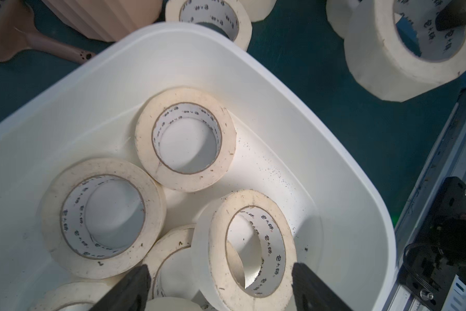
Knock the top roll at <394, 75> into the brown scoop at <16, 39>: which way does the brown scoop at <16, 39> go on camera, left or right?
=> left
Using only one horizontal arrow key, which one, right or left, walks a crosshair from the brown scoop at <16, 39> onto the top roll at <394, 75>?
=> right
